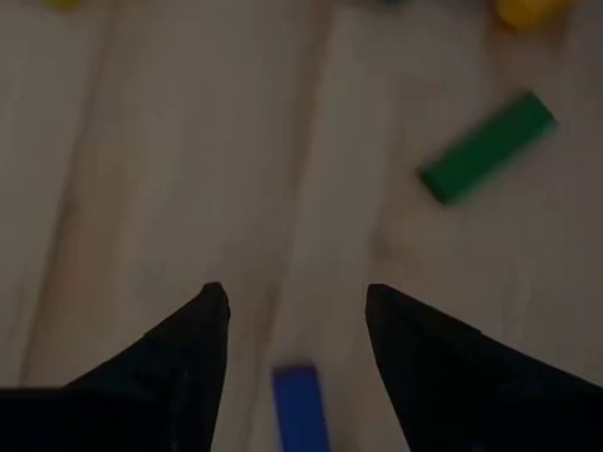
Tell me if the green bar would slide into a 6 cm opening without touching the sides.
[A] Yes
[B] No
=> A
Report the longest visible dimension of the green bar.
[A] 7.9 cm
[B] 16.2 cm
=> A
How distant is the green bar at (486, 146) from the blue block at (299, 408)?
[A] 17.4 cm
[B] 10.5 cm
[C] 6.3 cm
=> A
